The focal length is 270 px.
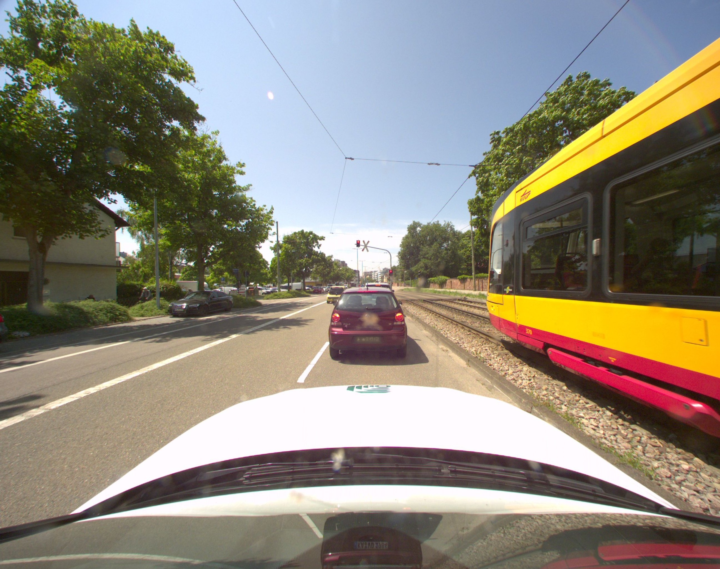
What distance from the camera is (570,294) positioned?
3.56 meters

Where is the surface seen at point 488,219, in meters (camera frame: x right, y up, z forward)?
(2.90, 1.47, 6.33)

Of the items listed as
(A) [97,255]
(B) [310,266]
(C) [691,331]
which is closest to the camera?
(C) [691,331]

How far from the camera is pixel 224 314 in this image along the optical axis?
16854 mm

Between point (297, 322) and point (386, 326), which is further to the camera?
point (297, 322)

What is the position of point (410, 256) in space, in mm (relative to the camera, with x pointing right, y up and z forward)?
(12741, 7351, 75635)

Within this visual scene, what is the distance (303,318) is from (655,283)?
37.3 ft

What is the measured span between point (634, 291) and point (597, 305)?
1.52 ft

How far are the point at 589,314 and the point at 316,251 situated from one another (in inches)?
1898

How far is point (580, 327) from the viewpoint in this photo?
11.2 feet

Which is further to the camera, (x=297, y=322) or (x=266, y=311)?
(x=266, y=311)

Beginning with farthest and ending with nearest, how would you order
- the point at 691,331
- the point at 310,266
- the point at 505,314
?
the point at 310,266 > the point at 505,314 > the point at 691,331

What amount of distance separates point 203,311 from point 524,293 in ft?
54.2

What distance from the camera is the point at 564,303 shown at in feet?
12.0

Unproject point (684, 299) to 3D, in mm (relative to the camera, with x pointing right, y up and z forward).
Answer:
(2678, -139, 2262)

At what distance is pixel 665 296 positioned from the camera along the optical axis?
2395mm

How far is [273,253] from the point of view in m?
40.4

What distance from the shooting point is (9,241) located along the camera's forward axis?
14924 millimetres

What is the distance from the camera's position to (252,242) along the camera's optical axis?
2336 cm

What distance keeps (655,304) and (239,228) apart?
27.3m

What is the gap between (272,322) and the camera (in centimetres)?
1095

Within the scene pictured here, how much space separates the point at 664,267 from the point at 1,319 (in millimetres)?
13534

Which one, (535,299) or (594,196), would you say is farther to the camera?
(535,299)
